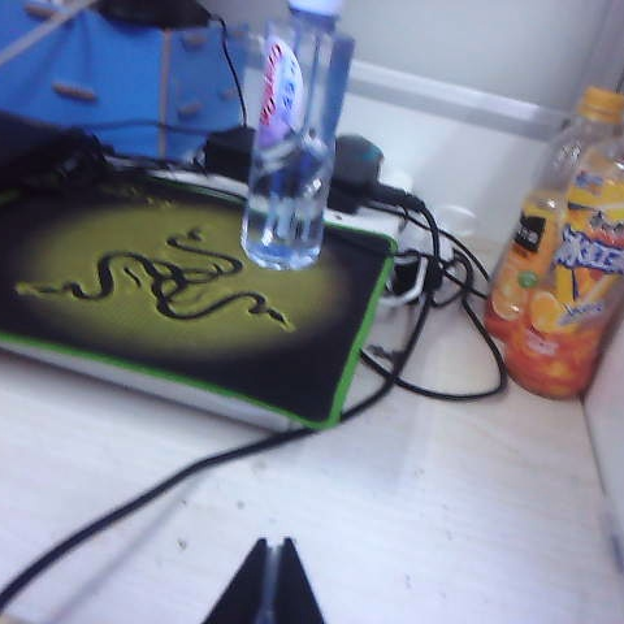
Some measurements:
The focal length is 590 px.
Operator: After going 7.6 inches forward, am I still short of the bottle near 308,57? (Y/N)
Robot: Y.
